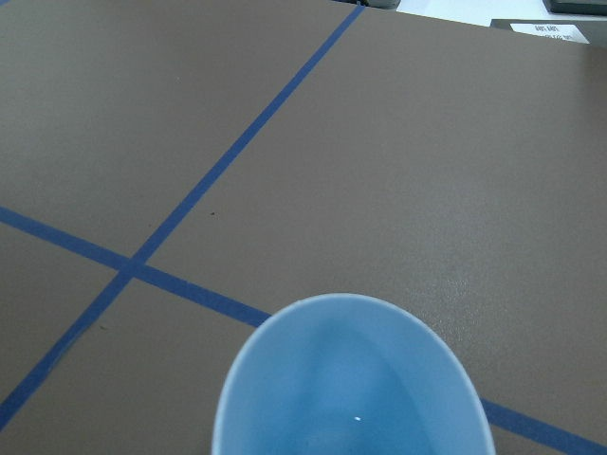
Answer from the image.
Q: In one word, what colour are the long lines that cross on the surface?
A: Blue
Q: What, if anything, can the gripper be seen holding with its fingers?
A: Can't tell; no fingers are visible
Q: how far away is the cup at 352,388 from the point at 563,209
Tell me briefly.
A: The distance is about 7.9 inches.
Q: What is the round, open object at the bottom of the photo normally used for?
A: Holding food or drink
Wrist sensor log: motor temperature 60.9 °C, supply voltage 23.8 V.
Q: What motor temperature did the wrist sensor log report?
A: 60.9 °C
